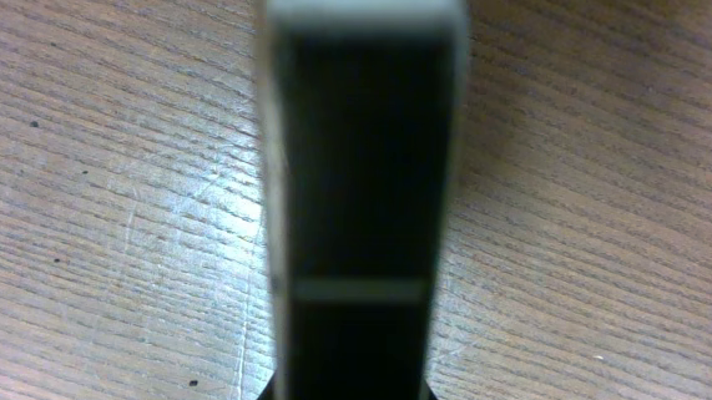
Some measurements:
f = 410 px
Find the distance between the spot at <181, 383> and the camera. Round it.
13 centimetres

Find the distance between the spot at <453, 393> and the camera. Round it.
13 centimetres

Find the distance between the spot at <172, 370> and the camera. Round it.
13 centimetres

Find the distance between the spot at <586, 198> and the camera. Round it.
10 centimetres

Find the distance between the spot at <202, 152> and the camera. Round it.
10 centimetres

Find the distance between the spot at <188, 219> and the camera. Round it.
11 centimetres

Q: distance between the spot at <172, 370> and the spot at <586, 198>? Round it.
13 centimetres

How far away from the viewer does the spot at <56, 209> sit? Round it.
11 centimetres

